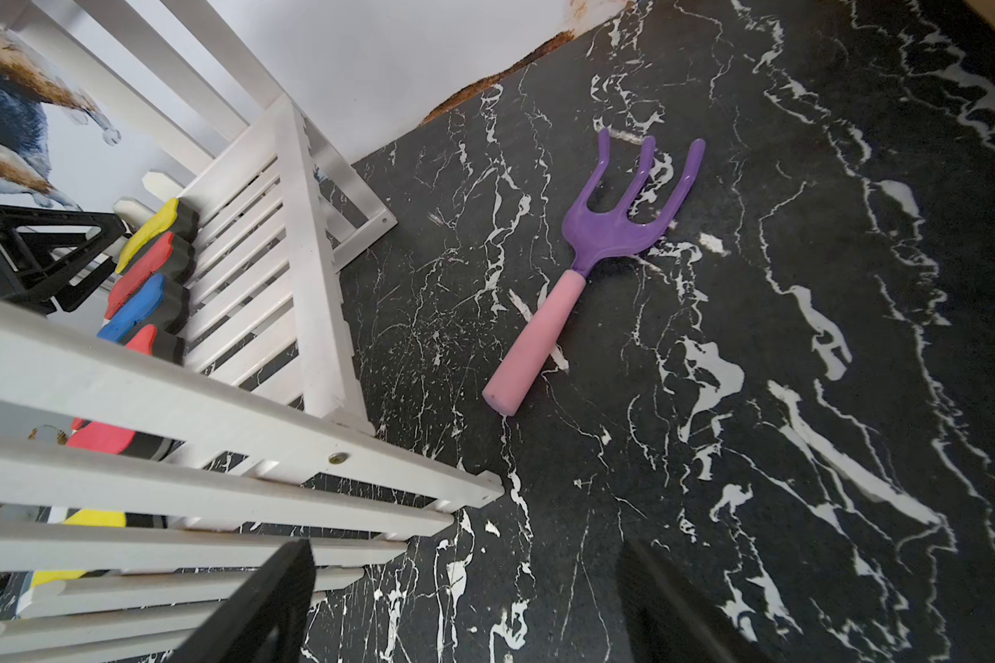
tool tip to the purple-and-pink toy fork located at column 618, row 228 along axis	21.7 cm
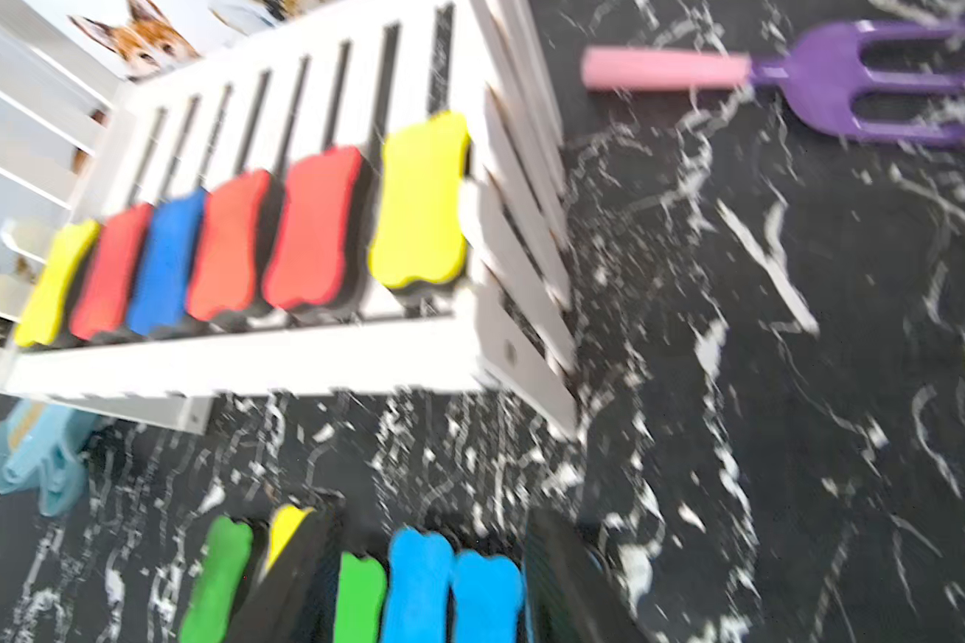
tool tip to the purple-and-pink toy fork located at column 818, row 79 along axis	23.5 cm
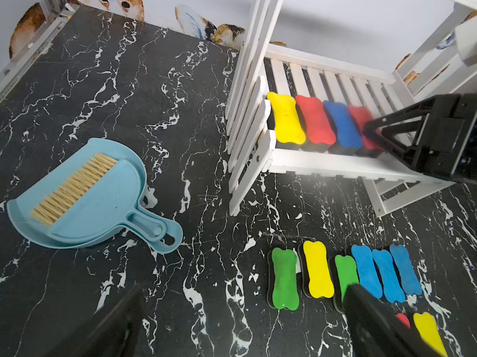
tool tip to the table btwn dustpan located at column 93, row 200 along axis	16.5 cm
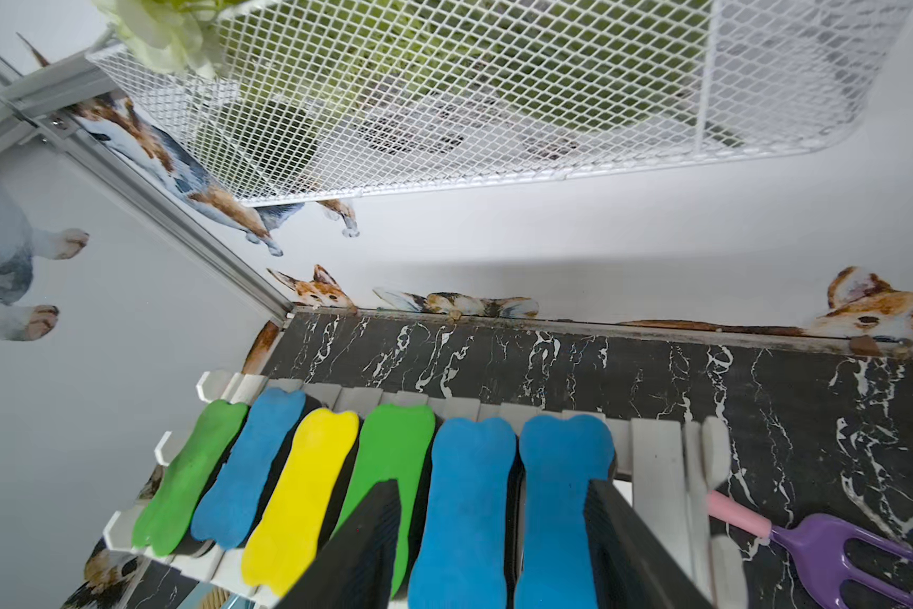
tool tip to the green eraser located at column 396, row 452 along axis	5.4 cm
